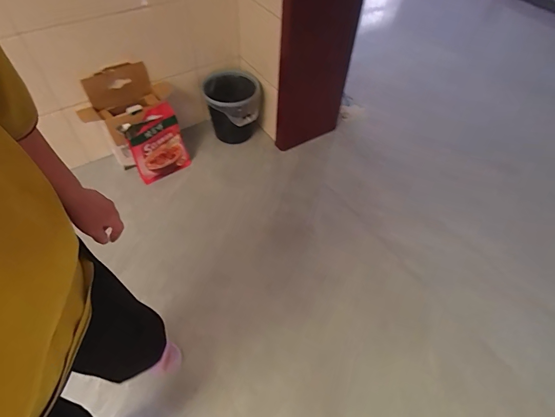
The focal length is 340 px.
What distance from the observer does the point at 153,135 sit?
1366 millimetres

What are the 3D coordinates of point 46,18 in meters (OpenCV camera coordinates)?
(-0.813, -0.669, 1.193)

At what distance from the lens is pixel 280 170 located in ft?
5.318

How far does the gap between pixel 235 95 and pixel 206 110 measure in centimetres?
19.9

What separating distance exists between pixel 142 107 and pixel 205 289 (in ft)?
2.547

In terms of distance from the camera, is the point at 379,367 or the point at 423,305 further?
the point at 423,305

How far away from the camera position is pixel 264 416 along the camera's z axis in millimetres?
990

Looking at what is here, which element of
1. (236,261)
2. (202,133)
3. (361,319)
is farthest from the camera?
(202,133)

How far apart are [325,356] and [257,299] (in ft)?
0.948

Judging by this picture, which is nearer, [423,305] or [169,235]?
[423,305]

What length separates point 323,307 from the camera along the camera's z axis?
1168mm

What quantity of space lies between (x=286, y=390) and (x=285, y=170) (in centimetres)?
93.6

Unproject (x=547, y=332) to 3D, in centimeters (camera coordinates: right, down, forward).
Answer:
(97.7, 44.8, 122.7)

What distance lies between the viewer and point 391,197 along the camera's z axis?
59.97 inches

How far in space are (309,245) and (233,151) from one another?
2.076 ft

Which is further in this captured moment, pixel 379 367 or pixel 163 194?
pixel 163 194

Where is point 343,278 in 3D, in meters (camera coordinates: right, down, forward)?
(0.246, 0.259, 1.256)

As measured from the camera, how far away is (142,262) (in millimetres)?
1249

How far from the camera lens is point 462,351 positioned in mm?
1086

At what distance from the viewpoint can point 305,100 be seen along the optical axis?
153.1 cm

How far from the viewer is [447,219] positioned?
4.936ft

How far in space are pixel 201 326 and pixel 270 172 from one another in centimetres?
78.2

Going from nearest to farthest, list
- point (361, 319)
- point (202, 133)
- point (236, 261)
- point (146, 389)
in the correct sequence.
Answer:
1. point (146, 389)
2. point (361, 319)
3. point (236, 261)
4. point (202, 133)
